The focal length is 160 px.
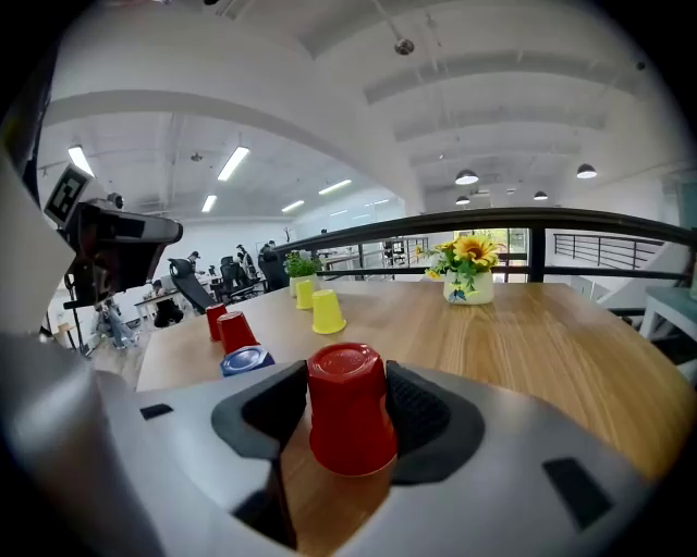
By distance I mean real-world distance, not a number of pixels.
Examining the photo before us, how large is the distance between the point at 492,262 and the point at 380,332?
27.6 centimetres

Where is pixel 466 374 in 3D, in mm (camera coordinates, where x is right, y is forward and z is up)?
(143, 156, -109)

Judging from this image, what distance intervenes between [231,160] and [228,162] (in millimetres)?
98

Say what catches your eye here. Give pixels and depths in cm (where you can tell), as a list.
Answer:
- upturned red cup [349,432]: 8.2 cm
- blue cup [247,358]

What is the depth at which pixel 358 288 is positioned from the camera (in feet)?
2.053

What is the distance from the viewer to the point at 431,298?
41.7 centimetres

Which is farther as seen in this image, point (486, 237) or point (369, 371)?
point (486, 237)

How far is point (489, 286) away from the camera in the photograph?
30.9 cm

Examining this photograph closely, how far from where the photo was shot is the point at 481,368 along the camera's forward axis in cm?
15.8

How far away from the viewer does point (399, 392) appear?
7.8cm

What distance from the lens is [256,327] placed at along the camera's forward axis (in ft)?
1.261

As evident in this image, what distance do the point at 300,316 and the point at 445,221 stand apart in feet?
2.071

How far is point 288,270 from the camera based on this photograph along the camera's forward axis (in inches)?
26.14

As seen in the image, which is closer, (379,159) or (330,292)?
(330,292)

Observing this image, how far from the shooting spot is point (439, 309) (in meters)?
0.347

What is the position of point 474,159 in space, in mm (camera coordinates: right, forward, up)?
(3734, 3422, 3655)

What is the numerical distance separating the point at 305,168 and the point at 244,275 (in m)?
3.363
